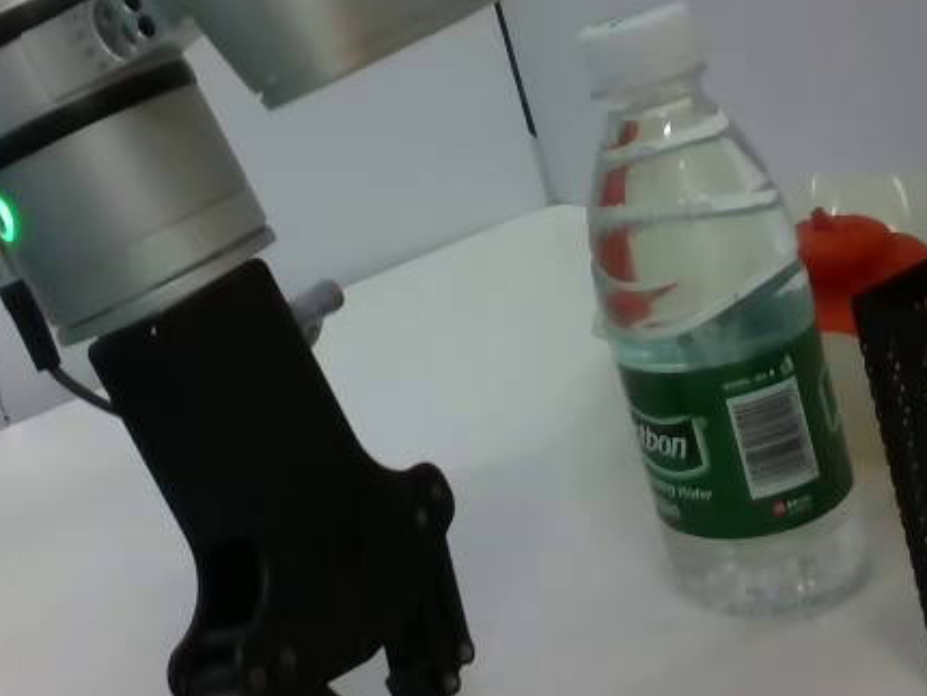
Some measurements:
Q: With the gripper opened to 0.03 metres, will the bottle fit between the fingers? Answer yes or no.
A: No.
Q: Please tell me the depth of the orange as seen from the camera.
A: Somewhere near 0.483 metres.
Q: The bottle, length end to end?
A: Best guess, 0.178 metres.
